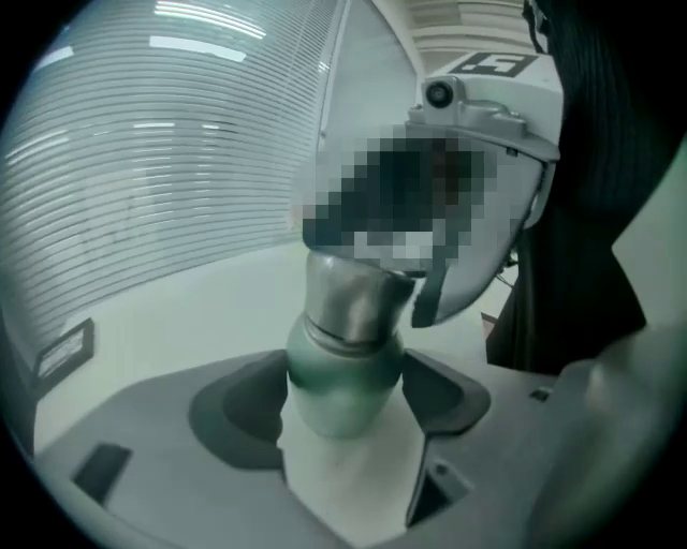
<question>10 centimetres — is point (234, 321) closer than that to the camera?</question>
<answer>Nope.</answer>
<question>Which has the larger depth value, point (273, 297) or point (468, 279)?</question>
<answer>Point (273, 297).</answer>
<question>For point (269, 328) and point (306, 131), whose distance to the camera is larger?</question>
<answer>Point (306, 131).</answer>
